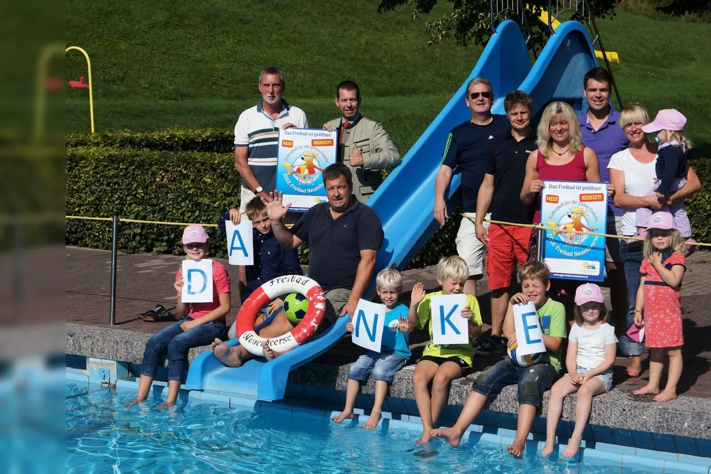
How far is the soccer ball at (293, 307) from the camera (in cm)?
666.4
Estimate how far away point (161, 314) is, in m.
7.883
